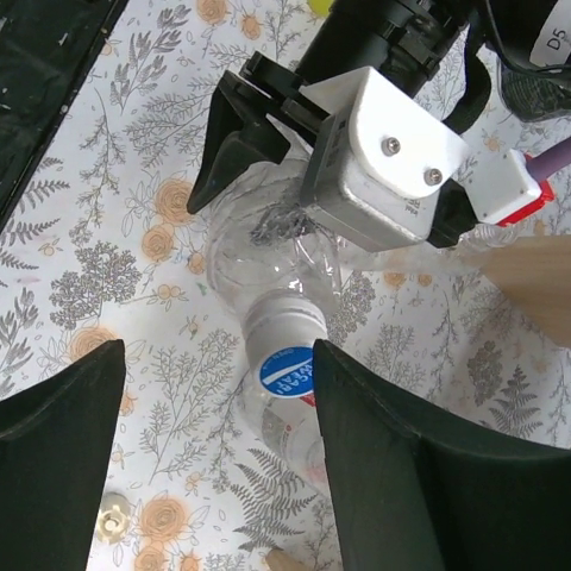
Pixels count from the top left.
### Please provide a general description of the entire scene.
The scene shows a surface covered with a white, botanical-patterned material featuring grey foliage and orange flowers. A black robotic gripper with a grey and white attachment reaches in from the top over clear plastic items, while two dark gripper fingers extend from the bottom corners. A black object lies in the upper left, and a light brown, wood-like object is at the right.

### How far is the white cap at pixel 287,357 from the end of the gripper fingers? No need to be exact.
The fingertips are 3 cm from the white cap at pixel 287,357.

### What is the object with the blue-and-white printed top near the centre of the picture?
It is the cap of a clear plastic bottle.

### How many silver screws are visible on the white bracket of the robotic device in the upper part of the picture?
There are two silver screws visible on the white bracket.

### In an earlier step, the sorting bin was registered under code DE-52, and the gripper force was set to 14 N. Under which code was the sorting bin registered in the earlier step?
The sorting bin was registered under code DE-52.

